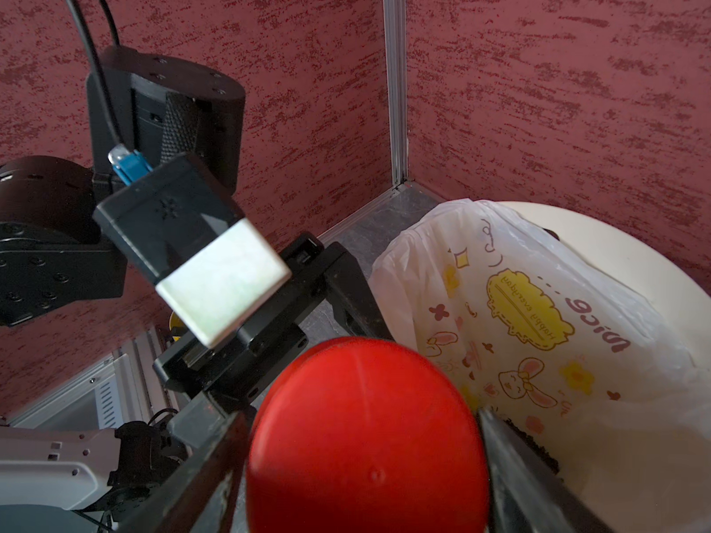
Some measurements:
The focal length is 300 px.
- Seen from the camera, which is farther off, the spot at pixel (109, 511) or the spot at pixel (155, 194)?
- The spot at pixel (109, 511) sits farther back.
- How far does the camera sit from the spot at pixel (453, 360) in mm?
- 391 mm, roughly.
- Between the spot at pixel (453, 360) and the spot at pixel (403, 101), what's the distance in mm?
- That's roughly 600 mm.
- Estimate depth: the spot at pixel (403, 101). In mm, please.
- Maybe 732 mm.
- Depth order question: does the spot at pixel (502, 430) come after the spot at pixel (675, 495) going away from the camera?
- no
